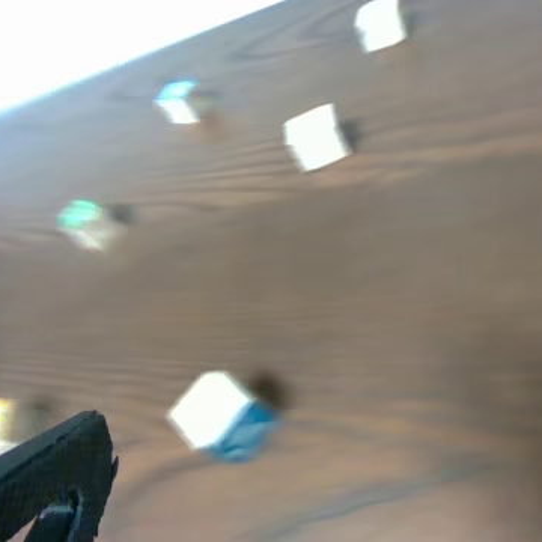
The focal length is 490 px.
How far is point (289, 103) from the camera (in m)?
0.438
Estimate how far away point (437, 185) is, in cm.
30.6
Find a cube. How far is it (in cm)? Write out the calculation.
Position in the image: (316, 142)
Edge pixels: (305, 113), (325, 165)
Size in pixels = sqrt((325 - 305)^2 + (165 - 113)^2) = 56 px
Actual size ≈ 4.0 cm
Depth = focal length * actual size / size in pixels = 490 * 4.0 / 56 = 35.0 cm
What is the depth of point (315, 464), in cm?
23.2
